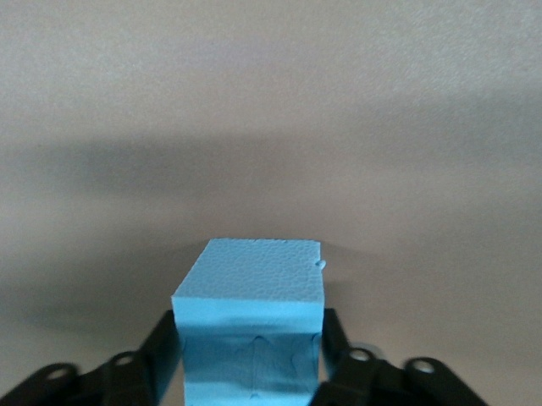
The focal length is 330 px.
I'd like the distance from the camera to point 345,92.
147 mm.
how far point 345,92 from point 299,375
120 mm.
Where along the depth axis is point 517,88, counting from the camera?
140 mm.
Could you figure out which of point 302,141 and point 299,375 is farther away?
Point 302,141.
